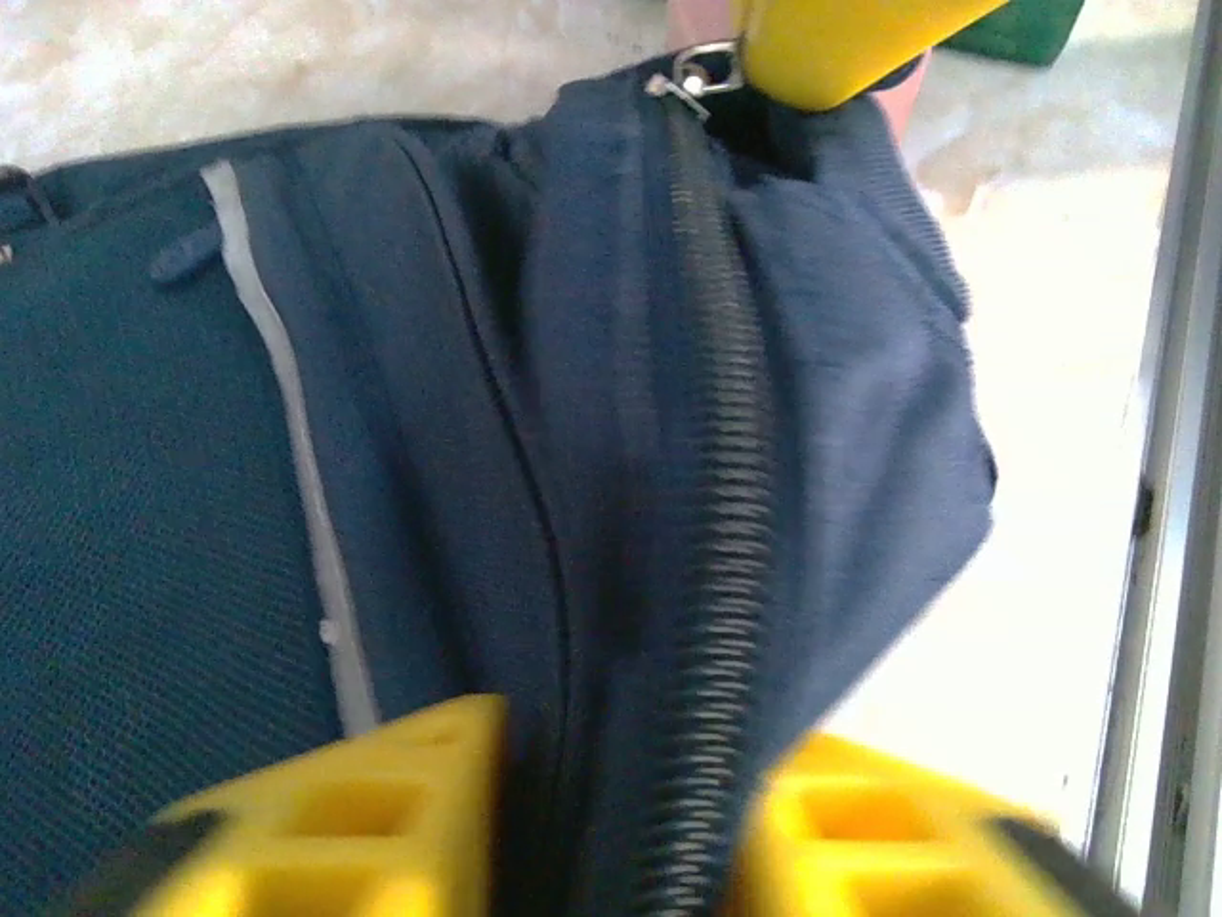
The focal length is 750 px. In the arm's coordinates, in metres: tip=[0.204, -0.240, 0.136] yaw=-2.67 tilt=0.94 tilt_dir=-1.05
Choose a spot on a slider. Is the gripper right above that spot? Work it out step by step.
Slider: at (703, 73)
Where the gripper would land: (631, 801)
Error right in the image ≈ 0.016 m
Error up in the image ≈ 0.096 m
Image right, in the arm's axes = (cos(yaw), sin(yaw)) = (cos(-2.67), sin(-2.67)) = (-0.891, -0.454)
Image up, in the arm's axes = (-sin(yaw), cos(yaw)) = (0.454, -0.891)
Move = error right * image right + error up * image up = 0.016 * (-0.891, -0.454) + 0.096 * (0.454, -0.891) = (0.029, -0.093) m
Target = tip + move = (0.204, -0.240) + (0.029, -0.093) = (0.233, -0.333) m
Distance to move = sqrt(0.029^2 + (-0.093)^2) = 0.097 m
Lined up (within 0.02 m)? 0.097 >= 0.02, so no
